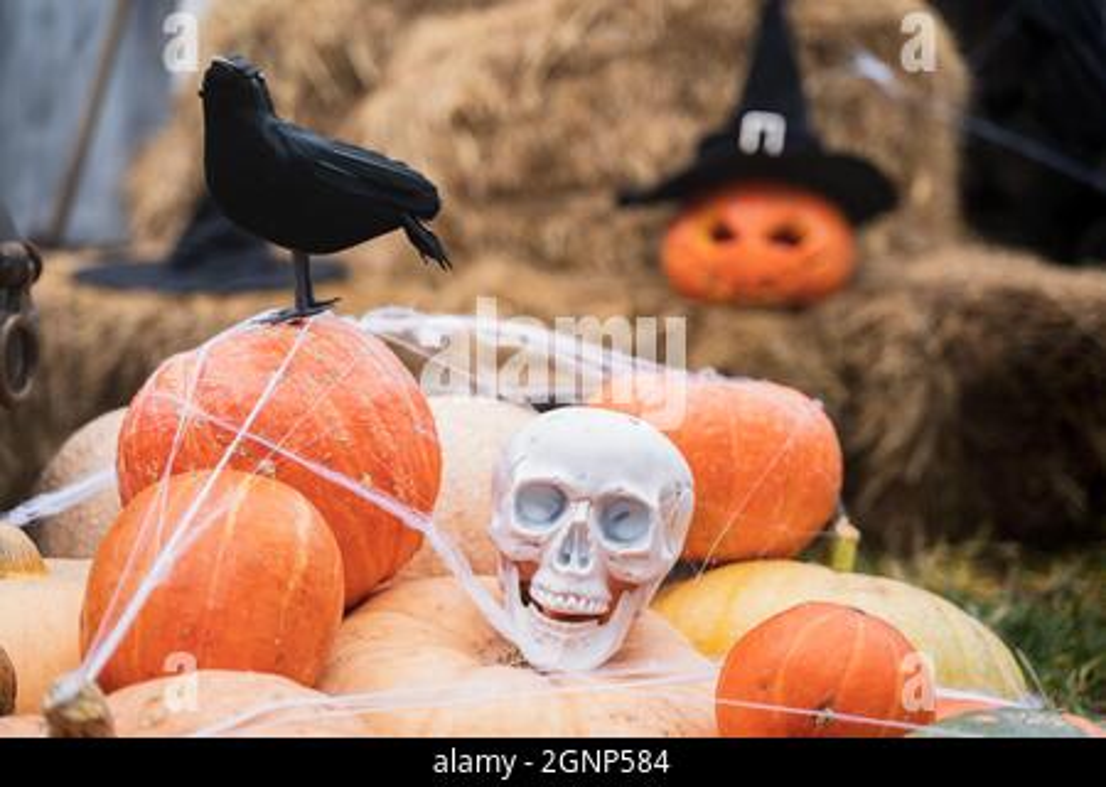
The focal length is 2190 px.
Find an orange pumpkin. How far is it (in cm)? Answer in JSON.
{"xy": [305, 429], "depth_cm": 159.0}
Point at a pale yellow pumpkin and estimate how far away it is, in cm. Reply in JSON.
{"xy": [492, 682], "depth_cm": 148.8}
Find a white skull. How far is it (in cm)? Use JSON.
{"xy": [586, 532], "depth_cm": 150.8}
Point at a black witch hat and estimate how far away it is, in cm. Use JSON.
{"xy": [207, 261], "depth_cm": 340.8}
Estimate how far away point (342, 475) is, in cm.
159.4
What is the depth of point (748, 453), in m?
1.787
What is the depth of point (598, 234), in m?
3.844
